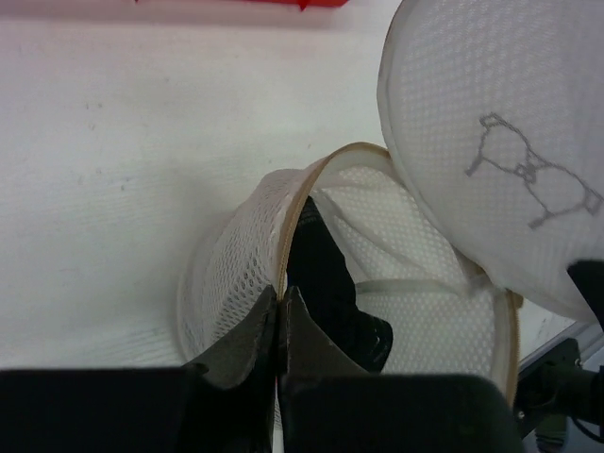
- the surface at (245, 150) or the surface at (37, 261) nearer to camera
- The surface at (37, 261)
- At what distance from the camera does the surface at (78, 258) appear?
- 23.6 cm
- From this vantage point, how far off is the surface at (448, 206)?
- 18.0 cm
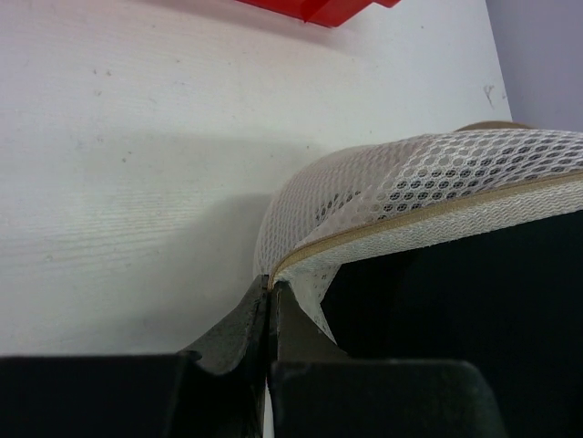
- the surface at (157, 206) or the surface at (88, 278) nearer to camera
- The surface at (88, 278)
- At what distance from the camera does the surface at (405, 39) appear?
- 48.0 cm
- From this vantage point, how far off is the surface at (498, 98)?
- 66.4 cm
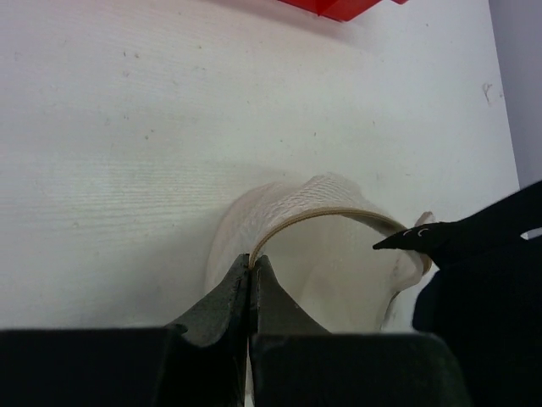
- the surface at (24, 114) or the surface at (191, 271) nearer to camera
- The surface at (24, 114)
- At what distance from the camera does the surface at (507, 48) appear?
- 69.4 cm
- From this vantage point, how far off is the surface at (145, 29)?
- 23.4 cm
